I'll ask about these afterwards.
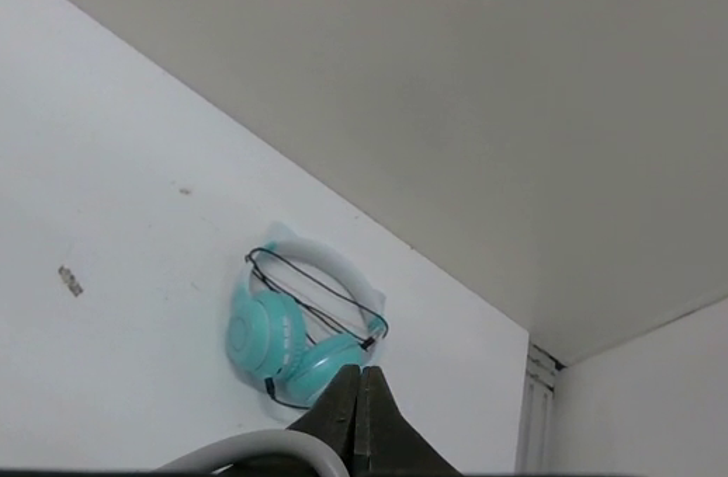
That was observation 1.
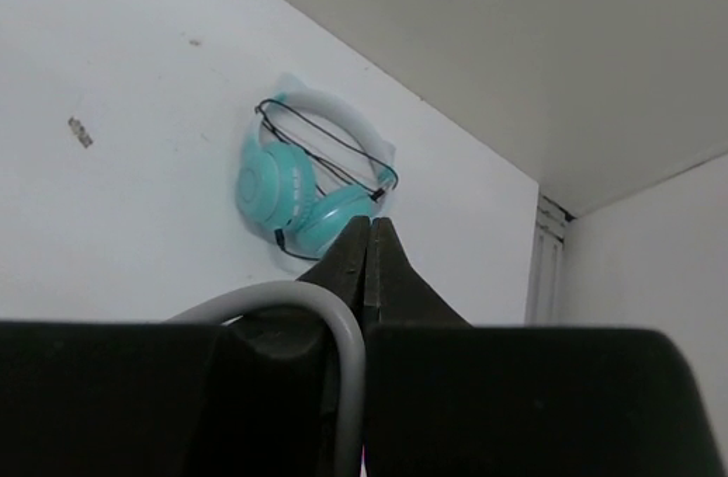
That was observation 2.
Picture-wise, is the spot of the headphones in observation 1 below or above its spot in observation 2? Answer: Below
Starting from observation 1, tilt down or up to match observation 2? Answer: Down
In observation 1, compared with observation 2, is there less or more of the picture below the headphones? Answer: Less
